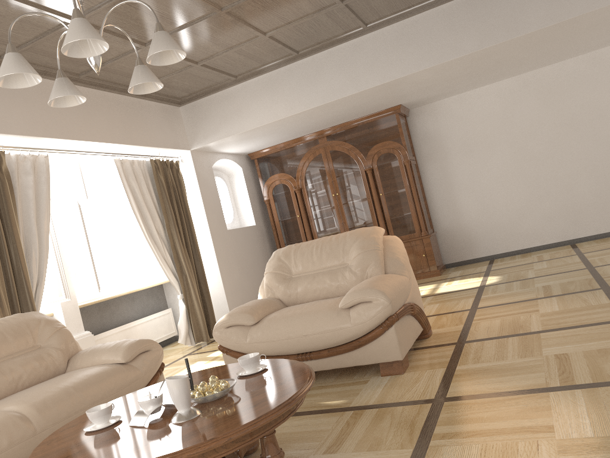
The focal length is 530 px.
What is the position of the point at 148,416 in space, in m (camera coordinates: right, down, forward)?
(-0.61, 0.73, 2.04)

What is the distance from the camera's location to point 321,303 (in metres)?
3.52

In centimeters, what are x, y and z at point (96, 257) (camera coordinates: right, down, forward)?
(-244, 33, 619)

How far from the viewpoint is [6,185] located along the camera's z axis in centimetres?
421

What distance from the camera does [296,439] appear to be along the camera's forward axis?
257 cm

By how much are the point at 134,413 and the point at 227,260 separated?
455cm

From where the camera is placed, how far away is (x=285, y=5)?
14.9 ft

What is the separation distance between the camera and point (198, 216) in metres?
6.61

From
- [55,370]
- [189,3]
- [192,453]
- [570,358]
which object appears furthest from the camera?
[189,3]

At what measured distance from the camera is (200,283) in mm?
6321

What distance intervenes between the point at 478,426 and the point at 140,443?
1.36 metres

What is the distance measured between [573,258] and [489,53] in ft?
7.78

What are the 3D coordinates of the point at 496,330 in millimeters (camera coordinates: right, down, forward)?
(1320, 696, 3640)

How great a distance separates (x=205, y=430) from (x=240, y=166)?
610 centimetres

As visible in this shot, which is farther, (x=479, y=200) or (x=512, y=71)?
(x=479, y=200)

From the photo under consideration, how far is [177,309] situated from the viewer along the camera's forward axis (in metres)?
6.85

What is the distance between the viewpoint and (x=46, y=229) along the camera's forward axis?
4.58m

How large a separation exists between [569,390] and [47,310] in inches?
178

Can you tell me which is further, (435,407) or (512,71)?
(512,71)

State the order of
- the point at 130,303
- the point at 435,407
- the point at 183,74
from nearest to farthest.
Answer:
the point at 435,407 → the point at 183,74 → the point at 130,303

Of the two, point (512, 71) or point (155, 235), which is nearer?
point (155, 235)

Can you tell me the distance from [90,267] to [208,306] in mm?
1568

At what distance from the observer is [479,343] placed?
343 centimetres
